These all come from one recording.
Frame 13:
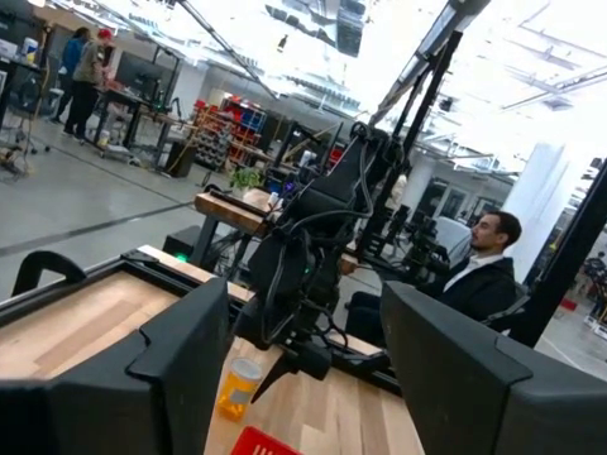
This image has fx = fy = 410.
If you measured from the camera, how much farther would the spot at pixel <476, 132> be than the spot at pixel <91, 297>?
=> 4.20 m.
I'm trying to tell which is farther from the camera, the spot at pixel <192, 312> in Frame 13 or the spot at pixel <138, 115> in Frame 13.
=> The spot at pixel <138, 115> in Frame 13.
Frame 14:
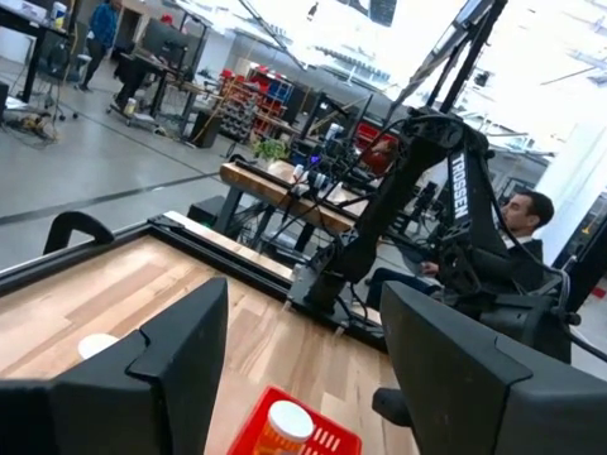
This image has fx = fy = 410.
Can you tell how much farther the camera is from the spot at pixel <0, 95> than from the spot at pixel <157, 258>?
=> 2.44 m.
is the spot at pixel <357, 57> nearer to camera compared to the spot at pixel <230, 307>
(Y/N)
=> N.
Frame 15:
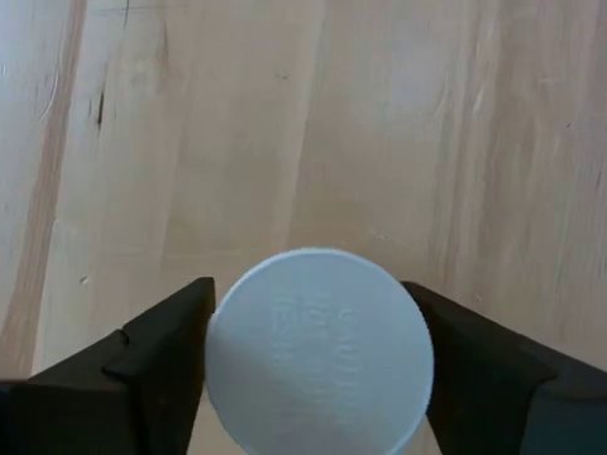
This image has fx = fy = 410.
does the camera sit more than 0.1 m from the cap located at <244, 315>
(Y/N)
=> N.
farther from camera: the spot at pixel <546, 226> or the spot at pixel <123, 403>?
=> The spot at pixel <546, 226>.
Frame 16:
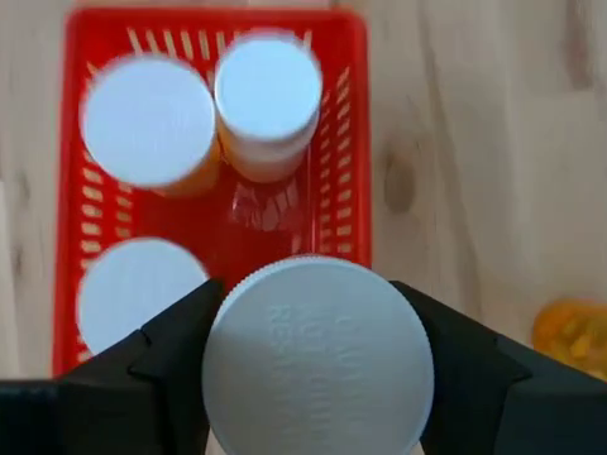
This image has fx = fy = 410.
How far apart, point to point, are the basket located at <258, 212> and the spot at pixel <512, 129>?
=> 0.14 m.
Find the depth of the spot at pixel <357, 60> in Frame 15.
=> 0.15 m.
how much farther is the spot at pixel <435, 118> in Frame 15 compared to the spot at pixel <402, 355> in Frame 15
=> 0.07 m.
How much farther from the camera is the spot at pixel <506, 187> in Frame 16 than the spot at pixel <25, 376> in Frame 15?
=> 0.07 m.
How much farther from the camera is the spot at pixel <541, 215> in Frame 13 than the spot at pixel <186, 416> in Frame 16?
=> 4.10 m.
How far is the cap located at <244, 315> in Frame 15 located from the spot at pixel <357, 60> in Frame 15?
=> 0.11 m.
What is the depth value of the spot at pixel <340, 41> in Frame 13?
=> 4.64 m.
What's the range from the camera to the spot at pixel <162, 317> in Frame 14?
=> 0.08 m.
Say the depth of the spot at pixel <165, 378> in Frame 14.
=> 0.06 m.
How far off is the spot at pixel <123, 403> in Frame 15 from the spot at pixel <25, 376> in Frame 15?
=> 0.13 m.
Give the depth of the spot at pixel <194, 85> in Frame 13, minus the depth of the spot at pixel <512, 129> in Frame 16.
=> 5.14 m.
